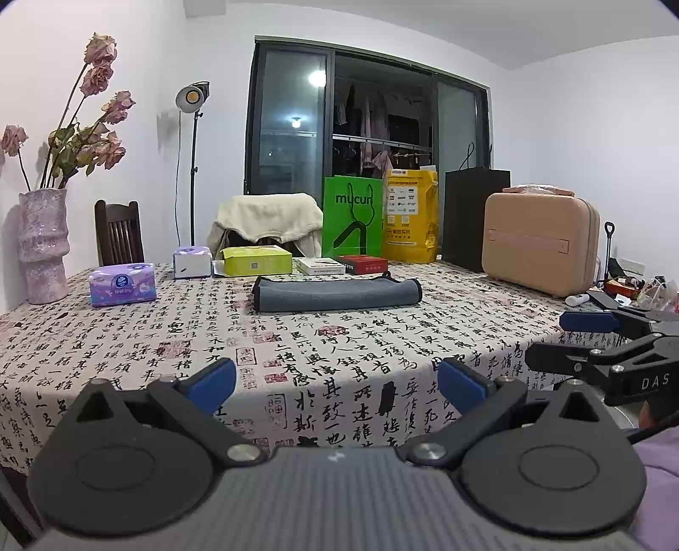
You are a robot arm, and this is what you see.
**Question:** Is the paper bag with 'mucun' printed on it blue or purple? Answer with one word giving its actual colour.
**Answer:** Green

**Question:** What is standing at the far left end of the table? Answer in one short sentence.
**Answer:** It is a pinkish vase holding faded pink flowers.

**Question:** How far off is the white tissue box at pixel (192, 263) from whoever took this picture?
**Answer:** Around 71.6 cm.

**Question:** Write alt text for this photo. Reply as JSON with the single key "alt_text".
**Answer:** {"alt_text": "A robot gripper's view of a table covered with a calligraphy-print cloth, holding various household items in a white-walled room."}

**Question:** closer one? the calligraphy-print cloth at pixel (339, 360) / the green box at pixel (257, 260)
**Answer:** Going with the calligraphy-print cloth.

**Question:** Which one's further back, the yellow bag at pixel (410, 216) or the grey towel at pixel (337, 294)?
**Answer:** That would be the yellow bag.

